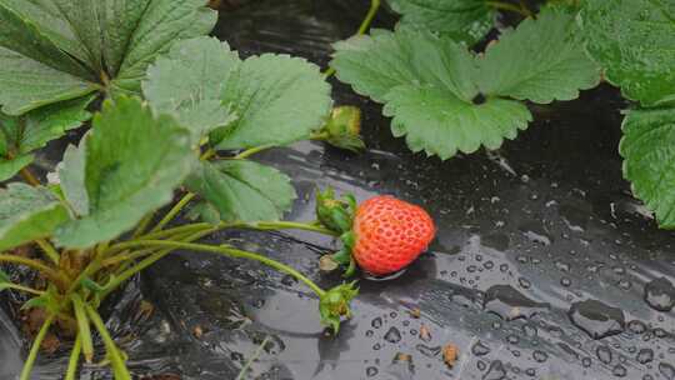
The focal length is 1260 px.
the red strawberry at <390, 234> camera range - 0.499 meters
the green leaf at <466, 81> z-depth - 0.555 meters
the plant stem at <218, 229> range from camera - 0.529 meters
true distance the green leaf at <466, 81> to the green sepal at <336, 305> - 0.126 meters
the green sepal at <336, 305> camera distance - 0.491 meters
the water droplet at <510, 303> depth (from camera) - 0.514 meters
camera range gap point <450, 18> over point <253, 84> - 0.117 meters
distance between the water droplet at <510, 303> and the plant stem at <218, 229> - 0.125 meters
